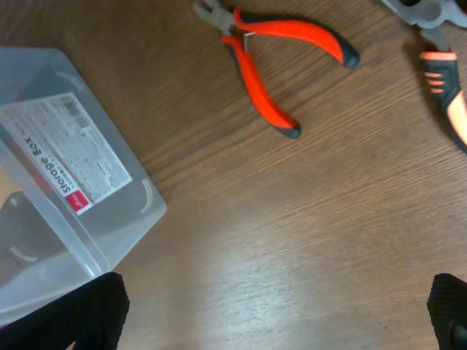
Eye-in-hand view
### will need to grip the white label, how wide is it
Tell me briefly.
8.1 centimetres, roughly.

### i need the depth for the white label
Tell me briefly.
Maybe 21.6 centimetres.

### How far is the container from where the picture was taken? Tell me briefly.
Around 19.9 centimetres.

